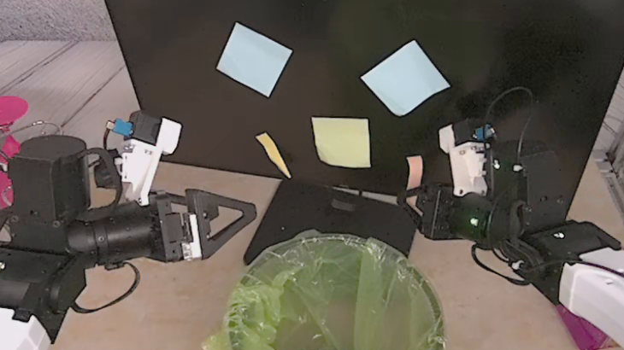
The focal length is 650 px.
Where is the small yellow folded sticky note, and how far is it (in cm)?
(267, 144), 92.1 cm
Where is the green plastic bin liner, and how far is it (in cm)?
(335, 342), 87.5 cm
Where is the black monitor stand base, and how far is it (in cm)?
(300, 207), 114.1 cm
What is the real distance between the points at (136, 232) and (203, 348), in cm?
18.3
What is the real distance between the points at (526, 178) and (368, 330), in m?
0.279
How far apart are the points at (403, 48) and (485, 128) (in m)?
0.133
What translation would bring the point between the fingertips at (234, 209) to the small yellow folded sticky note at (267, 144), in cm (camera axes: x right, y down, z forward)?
3.1, -9.1, 23.3
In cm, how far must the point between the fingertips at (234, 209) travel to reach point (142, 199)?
11.0
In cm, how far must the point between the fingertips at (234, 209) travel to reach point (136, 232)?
11.9
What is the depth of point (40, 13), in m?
1.038
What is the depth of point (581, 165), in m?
0.800
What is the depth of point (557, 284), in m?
0.618
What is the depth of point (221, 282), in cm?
73.4
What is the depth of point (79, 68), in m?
1.121
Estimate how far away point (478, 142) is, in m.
0.759
